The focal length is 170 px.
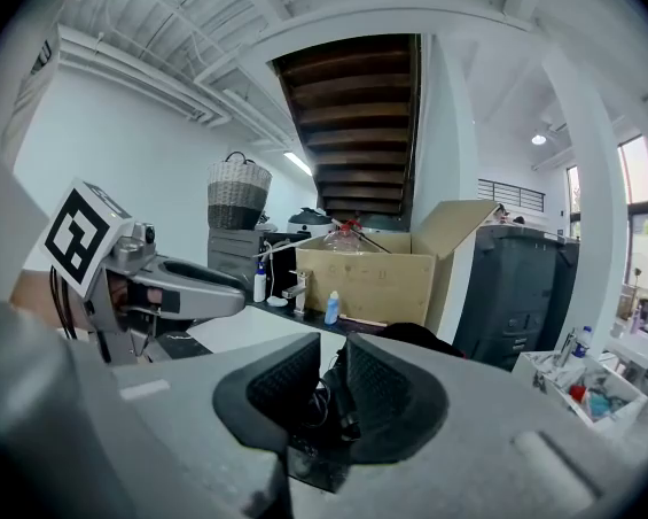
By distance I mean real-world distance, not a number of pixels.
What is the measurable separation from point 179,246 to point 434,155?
116.88 inches

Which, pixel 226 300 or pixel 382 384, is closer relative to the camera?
pixel 382 384

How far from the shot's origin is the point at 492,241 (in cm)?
66.3

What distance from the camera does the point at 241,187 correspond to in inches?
36.39

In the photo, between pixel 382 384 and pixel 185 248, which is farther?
pixel 185 248

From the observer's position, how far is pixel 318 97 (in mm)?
1298

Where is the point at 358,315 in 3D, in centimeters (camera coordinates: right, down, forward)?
(12.9, 21.2, 64.1)

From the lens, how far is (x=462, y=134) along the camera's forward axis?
0.581 meters

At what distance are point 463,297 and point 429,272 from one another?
1.223 feet

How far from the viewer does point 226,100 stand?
1.381 meters

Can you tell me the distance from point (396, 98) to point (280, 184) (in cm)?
265.3

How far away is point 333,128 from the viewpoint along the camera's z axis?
1623 mm

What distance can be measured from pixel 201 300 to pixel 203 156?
9.162ft

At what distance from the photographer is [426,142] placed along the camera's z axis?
137.3 centimetres

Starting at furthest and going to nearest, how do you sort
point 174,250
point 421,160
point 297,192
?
1. point 297,192
2. point 174,250
3. point 421,160

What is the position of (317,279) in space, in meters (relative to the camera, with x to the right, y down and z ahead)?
(-0.027, 0.078, 0.678)

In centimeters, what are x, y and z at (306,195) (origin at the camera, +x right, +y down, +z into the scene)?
(-42.7, -154.0, 405.8)

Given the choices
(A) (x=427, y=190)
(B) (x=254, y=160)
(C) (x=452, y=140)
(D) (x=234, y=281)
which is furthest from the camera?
(B) (x=254, y=160)

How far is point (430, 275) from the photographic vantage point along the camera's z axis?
1.664 feet

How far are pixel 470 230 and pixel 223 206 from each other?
118.1 centimetres

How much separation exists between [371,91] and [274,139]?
5.704 ft

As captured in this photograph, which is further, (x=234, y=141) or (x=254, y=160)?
(x=254, y=160)

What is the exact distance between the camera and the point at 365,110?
1.313 metres
